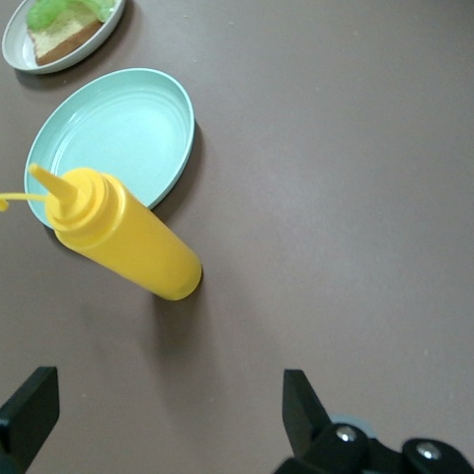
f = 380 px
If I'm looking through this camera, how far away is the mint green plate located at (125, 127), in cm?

Approximately 42 centimeters.

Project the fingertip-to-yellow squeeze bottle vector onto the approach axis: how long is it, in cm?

Approximately 4 centimeters.

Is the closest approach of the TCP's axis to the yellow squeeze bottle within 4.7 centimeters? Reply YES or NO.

NO.

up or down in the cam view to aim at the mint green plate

Up.

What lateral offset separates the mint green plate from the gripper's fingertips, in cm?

Left 7 centimeters.

